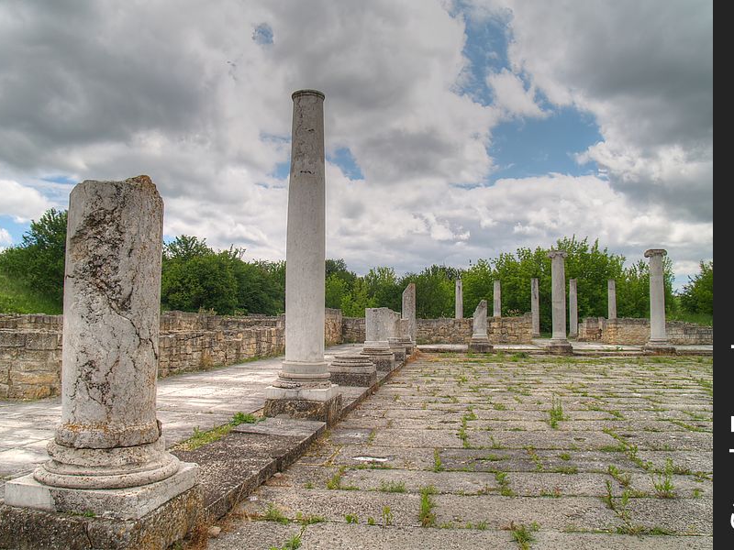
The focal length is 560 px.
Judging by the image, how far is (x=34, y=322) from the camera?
51.6ft

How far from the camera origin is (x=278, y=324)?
63.2ft

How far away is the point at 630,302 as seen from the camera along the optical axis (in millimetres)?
43314

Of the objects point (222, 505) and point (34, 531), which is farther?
point (222, 505)

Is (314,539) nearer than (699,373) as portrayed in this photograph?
Yes

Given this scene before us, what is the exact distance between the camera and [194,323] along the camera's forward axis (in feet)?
62.1

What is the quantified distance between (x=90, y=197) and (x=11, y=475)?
253cm

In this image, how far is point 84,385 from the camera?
2867 millimetres

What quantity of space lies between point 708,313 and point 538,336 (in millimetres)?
16973

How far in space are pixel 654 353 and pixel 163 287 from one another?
27087 millimetres

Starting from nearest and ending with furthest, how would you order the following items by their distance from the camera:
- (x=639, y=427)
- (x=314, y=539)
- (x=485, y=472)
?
(x=314, y=539)
(x=485, y=472)
(x=639, y=427)

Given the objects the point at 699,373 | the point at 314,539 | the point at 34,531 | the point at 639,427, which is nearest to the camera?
the point at 34,531

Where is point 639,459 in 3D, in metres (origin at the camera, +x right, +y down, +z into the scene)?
(2.45, 1.66, 4.93)

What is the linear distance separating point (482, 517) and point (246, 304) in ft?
129

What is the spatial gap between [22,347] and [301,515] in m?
6.80

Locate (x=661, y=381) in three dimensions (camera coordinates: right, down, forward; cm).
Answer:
(617, 225, 1155)

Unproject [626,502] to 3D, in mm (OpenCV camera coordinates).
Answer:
(1762, 1551, 3745)

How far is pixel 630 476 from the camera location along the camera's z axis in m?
4.38

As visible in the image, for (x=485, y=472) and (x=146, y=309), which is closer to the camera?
(x=146, y=309)

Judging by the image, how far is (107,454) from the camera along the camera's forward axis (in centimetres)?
280

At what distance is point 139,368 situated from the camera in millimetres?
2952

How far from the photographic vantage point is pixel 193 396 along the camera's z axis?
842 cm

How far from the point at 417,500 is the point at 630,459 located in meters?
2.34
